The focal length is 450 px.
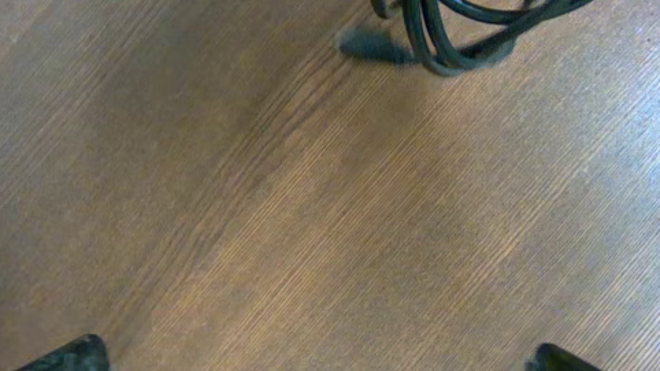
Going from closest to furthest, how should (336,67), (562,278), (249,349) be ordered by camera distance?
(562,278) → (249,349) → (336,67)

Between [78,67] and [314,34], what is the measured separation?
21.2 centimetres

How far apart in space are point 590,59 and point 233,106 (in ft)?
0.875

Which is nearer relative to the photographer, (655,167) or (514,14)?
(655,167)

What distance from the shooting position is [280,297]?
0.323 metres

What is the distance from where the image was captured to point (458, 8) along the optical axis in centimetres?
34.1

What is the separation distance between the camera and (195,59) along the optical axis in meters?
0.373

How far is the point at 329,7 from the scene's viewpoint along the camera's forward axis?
36.1cm

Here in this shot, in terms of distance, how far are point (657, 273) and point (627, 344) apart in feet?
0.165

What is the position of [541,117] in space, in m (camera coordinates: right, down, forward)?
(0.150, -0.048, 0.316)

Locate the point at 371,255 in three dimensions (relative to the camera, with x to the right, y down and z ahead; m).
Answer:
(0.030, 0.050, 0.318)

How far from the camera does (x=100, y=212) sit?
1.188 feet

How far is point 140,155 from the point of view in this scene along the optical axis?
0.366 metres

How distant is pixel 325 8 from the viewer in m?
0.361

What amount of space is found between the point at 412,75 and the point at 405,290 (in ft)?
0.522

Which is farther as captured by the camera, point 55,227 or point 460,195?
point 55,227

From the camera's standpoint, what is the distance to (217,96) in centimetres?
36.3

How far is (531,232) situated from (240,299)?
0.213 metres

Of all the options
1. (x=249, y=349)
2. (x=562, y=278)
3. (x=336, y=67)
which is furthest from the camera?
(x=336, y=67)

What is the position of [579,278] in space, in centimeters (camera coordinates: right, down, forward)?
(16.6, 6.2, 29.2)

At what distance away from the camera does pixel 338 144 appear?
338 mm

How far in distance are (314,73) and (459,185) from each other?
141 millimetres

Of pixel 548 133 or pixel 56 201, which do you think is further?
pixel 56 201
